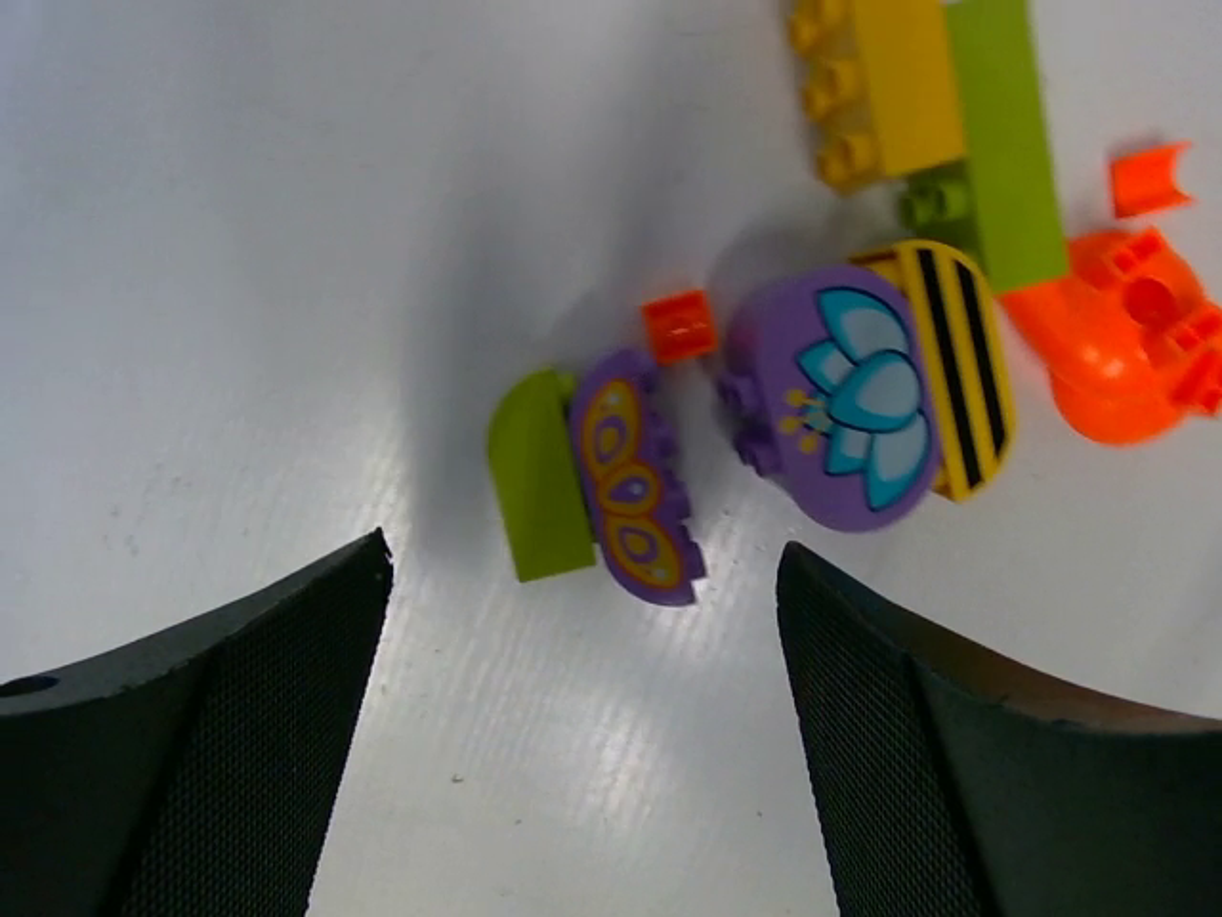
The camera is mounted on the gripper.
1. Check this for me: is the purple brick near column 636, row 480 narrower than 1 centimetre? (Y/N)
N
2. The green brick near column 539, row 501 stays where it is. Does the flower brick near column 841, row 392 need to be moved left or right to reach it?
left
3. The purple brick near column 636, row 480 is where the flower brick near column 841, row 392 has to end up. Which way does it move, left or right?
left
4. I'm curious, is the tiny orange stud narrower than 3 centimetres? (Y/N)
Y
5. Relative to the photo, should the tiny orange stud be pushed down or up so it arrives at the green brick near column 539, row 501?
down
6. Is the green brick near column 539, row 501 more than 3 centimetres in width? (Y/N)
N
